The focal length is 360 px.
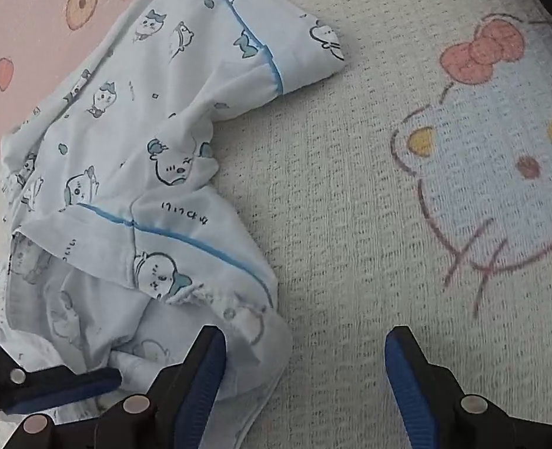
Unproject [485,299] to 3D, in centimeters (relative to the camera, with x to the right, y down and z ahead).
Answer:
(7.5, 2.7, 11.3)

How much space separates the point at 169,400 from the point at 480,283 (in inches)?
4.31

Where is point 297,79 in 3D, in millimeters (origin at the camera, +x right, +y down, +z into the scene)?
(10, -74, 175)

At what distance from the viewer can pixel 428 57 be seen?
0.153m

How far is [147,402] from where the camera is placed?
76 mm

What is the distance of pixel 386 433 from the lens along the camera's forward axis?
114mm

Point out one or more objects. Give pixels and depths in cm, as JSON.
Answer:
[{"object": "crumpled pajama shirt", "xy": [143, 159], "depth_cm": 16.9}, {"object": "pink-and-white cartoon-cat blanket", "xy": [427, 195], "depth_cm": 13.5}]

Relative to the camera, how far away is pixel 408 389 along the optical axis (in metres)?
0.087

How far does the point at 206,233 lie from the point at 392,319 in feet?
0.280

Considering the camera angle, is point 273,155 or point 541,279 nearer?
point 541,279

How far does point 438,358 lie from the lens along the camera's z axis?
0.114 metres

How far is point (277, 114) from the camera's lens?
0.182m

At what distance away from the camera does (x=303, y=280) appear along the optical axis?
0.149 meters

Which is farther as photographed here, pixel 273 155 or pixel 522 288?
pixel 273 155

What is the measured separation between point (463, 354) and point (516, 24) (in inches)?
6.41

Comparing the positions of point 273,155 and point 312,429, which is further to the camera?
point 273,155

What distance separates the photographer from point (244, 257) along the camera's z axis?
0.494 feet

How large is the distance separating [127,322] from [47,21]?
43.3 centimetres
